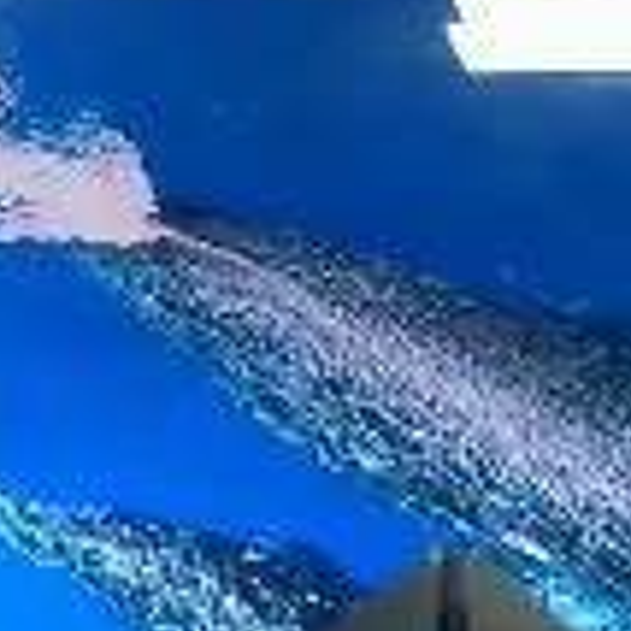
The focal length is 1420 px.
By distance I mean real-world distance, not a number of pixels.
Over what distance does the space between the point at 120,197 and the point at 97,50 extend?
3.64 inches

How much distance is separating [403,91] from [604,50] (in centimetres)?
13.3

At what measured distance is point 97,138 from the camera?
2.305ft

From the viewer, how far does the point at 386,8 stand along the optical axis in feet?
2.585

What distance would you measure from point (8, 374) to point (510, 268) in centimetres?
25.1

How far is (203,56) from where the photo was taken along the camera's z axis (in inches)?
29.26

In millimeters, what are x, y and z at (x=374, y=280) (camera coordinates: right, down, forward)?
(29, -17, 694)

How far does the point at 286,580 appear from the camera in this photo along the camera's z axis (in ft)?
1.992

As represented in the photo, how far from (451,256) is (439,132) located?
0.260 ft

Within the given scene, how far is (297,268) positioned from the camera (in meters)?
0.688

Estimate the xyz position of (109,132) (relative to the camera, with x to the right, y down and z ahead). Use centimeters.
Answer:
(-10.2, -9.1, 70.7)

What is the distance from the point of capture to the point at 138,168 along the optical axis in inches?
27.51

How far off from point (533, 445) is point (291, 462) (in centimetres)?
11.6

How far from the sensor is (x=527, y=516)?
0.645 meters

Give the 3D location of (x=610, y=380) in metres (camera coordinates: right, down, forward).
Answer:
(0.144, 0.032, 0.692)

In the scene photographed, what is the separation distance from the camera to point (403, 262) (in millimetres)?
703

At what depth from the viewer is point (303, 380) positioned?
0.658m

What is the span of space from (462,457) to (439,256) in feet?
0.360
